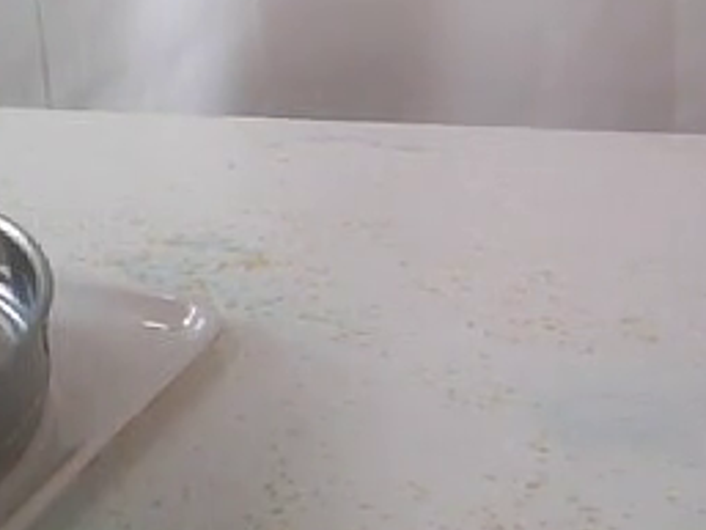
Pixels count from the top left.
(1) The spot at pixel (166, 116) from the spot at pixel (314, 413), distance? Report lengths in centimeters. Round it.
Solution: approx. 34 cm
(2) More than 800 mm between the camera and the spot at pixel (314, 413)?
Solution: no
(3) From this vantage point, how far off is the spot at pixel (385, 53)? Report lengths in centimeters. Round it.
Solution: approx. 81 cm
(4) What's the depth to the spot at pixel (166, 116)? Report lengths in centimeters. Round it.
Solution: approx. 79 cm
